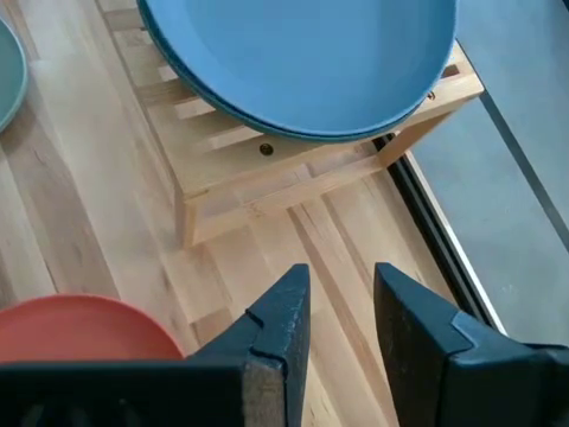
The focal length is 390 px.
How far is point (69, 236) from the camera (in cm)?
34.1
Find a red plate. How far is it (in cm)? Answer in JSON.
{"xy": [59, 326], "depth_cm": 31.0}
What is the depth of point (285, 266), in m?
0.396
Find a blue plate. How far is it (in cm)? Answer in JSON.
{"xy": [320, 69], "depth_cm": 24.6}
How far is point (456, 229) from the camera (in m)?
1.554
